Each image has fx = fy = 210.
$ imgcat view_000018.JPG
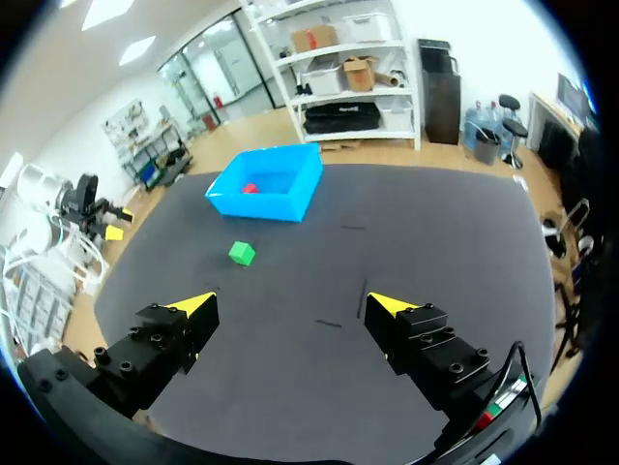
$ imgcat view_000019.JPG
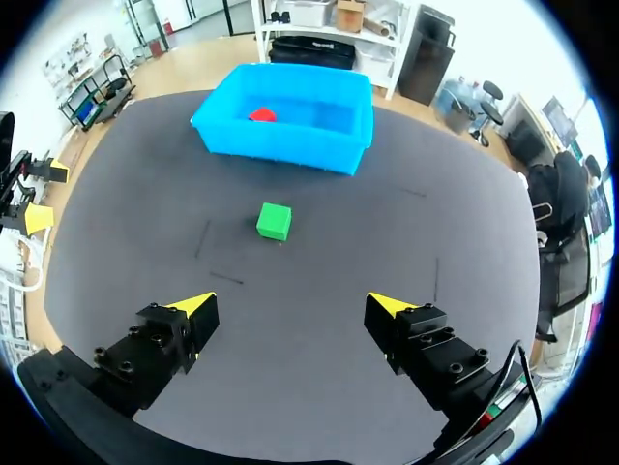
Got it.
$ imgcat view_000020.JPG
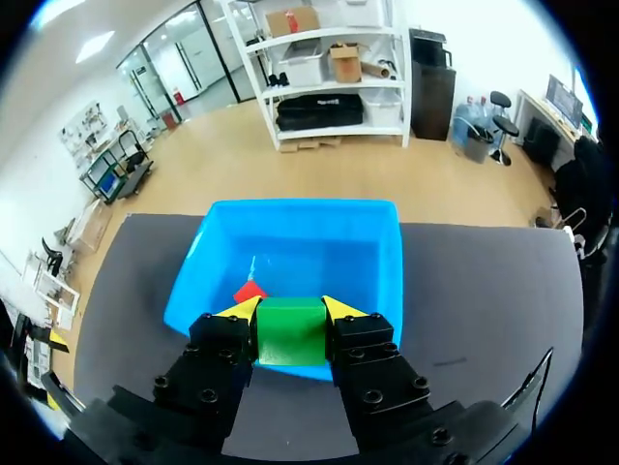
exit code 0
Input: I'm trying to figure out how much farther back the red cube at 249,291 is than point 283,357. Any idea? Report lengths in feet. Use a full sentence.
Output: The red cube at 249,291 is more remote from the camera than point 283,357 by 0.4 feet.
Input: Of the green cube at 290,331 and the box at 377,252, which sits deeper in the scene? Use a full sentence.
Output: From the camera's viewpoint, the farther of the green cube at 290,331 and the box at 377,252 is the box.
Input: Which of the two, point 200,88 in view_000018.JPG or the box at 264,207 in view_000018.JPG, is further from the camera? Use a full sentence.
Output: Of point 200,88 in view_000018.JPG and the box at 264,207 in view_000018.JPG, the more remote from the camera is point 200,88 in view_000018.JPG.
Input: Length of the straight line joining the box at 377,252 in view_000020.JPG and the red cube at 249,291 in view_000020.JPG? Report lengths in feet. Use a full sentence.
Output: distance from the box at 377,252 in view_000020.JPG to the red cube at 249,291 in view_000020.JPG is roughly 0.5 feet
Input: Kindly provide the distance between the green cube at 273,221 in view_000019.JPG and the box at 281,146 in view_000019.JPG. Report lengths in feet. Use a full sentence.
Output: The direct distance between the green cube at 273,221 in view_000019.JPG and the box at 281,146 in view_000019.JPG works out to 0.3 feet.
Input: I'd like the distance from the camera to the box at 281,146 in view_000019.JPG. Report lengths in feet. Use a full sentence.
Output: The camera sees the box at 281,146 in view_000019.JPG at a depth of 0.8 feet.
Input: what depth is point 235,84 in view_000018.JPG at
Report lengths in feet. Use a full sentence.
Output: Point 235,84 in view_000018.JPG lies at roughly 10.3 feet from the camera.
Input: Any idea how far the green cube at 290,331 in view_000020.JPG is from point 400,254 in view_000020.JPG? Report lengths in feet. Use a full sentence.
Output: The segment joining the green cube at 290,331 in view_000020.JPG and point 400,254 in view_000020.JPG has a length of 0.4 feet.
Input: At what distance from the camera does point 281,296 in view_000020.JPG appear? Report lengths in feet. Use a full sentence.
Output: Seen from the camera, point 281,296 in view_000020.JPG lies at a depth of 0.8 feet.
